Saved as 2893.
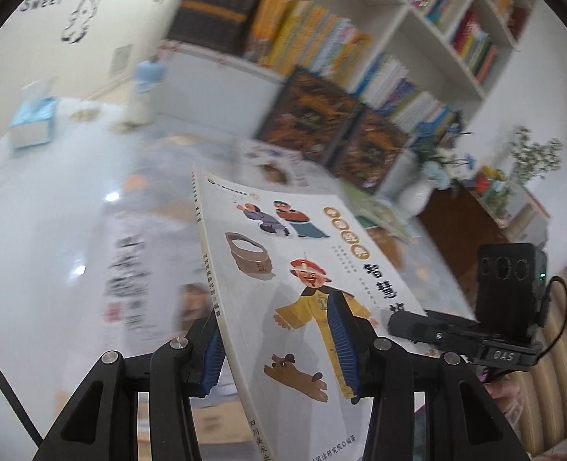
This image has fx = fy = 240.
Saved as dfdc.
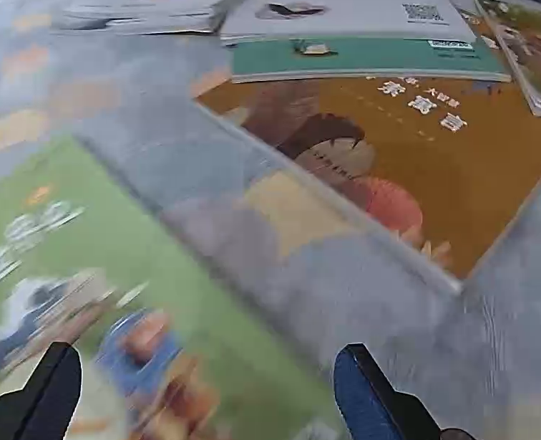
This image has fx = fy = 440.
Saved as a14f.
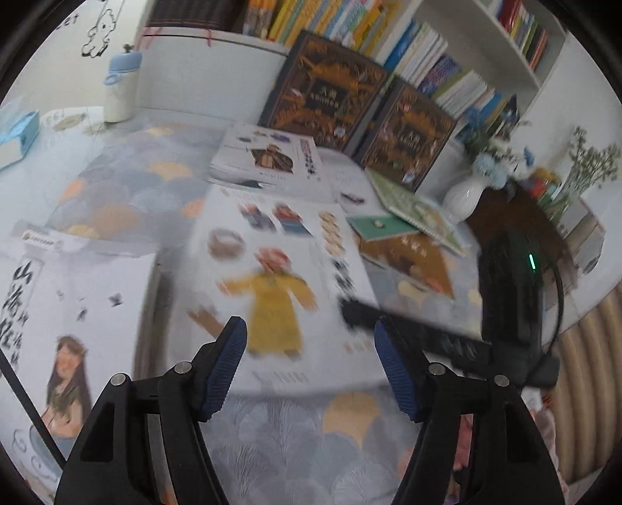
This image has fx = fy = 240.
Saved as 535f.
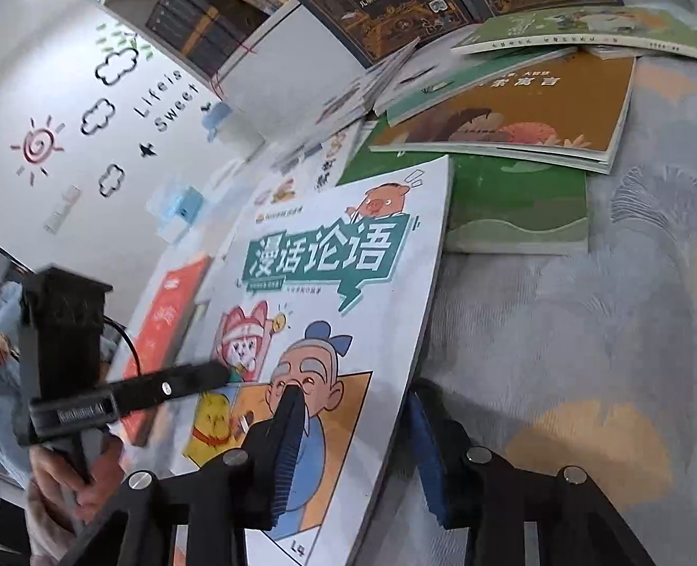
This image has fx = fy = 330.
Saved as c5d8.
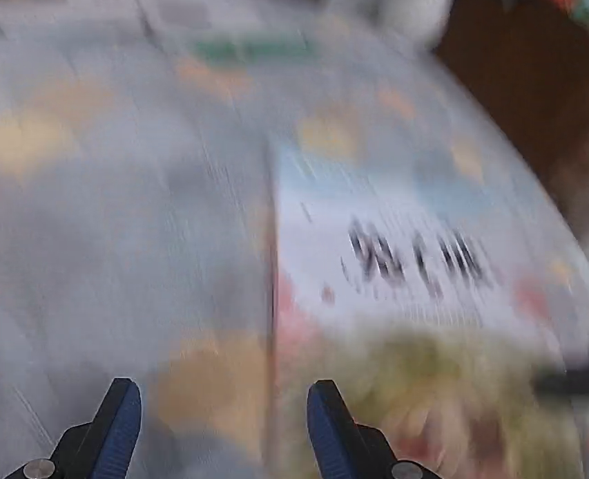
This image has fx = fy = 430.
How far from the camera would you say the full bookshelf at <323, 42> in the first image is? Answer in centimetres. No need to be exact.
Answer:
49
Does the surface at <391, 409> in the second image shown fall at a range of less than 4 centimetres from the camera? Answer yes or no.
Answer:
no
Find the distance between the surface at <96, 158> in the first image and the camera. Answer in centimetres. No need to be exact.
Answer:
30
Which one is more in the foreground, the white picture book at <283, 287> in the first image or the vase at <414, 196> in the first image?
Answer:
white picture book
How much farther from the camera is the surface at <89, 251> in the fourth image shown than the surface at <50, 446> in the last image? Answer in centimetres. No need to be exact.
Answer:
113
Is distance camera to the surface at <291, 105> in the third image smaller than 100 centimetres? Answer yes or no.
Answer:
yes
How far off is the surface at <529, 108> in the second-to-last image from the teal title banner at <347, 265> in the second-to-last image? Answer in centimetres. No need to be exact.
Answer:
13
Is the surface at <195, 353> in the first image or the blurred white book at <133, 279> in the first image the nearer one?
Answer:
surface at <195, 353> in the first image
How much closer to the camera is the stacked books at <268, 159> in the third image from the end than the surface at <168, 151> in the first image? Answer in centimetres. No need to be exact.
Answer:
6
